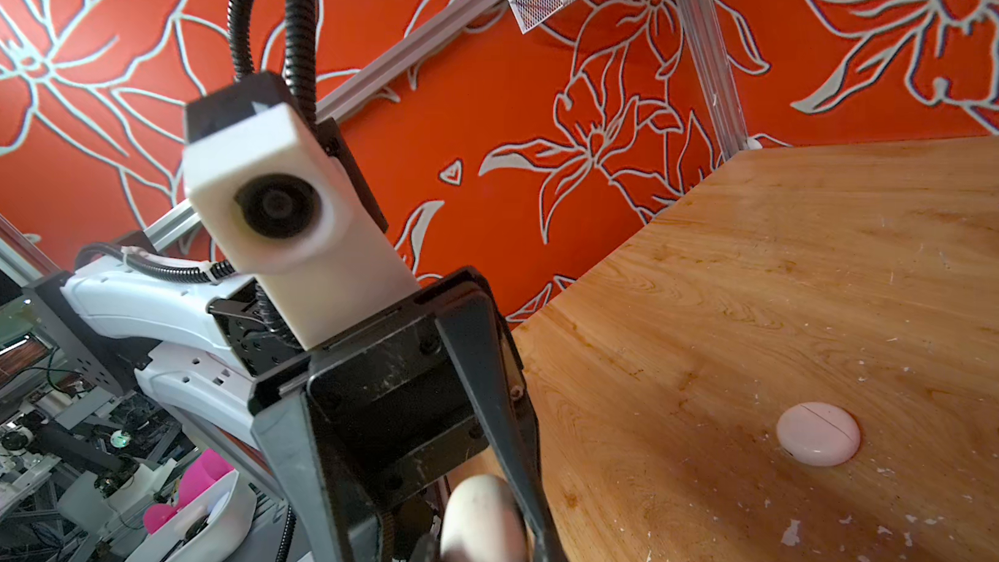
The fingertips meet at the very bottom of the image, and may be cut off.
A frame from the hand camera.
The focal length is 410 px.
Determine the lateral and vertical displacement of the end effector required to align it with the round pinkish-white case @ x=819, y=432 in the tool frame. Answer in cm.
24.4 cm right, 11.8 cm down

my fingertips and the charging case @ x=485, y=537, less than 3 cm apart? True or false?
True

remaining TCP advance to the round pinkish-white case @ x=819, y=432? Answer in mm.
Approx. 179 mm

